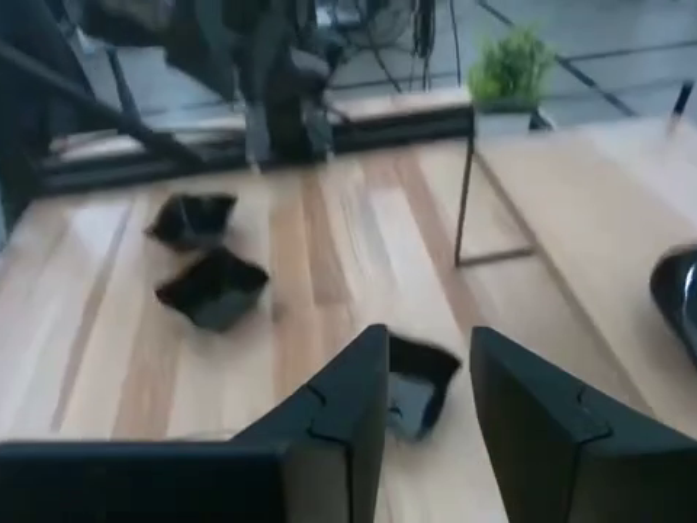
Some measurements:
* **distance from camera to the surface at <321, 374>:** 80 millimeters
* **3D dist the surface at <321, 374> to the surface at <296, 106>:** 616 millimeters
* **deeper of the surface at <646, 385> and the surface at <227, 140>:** the surface at <227, 140>
